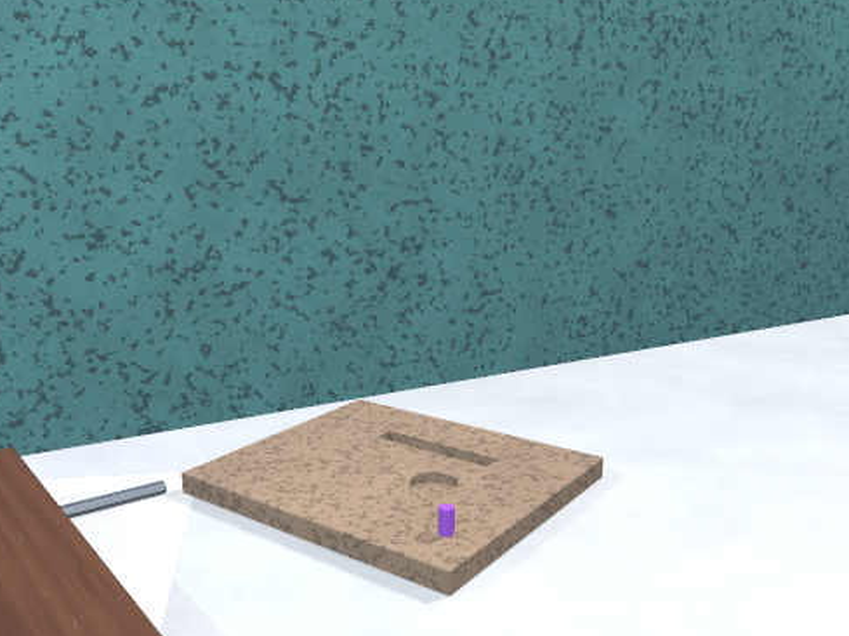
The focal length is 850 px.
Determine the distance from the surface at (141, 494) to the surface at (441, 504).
About 14.0 centimeters
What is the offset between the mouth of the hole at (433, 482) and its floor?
About 0.5 centimeters
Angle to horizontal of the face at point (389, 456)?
About 0 degrees
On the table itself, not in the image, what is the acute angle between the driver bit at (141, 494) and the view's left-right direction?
About 37 degrees
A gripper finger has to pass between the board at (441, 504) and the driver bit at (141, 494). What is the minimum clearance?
About 0.7 centimeters
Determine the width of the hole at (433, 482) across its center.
About 2.1 centimeters
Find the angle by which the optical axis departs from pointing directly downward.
About 77 degrees
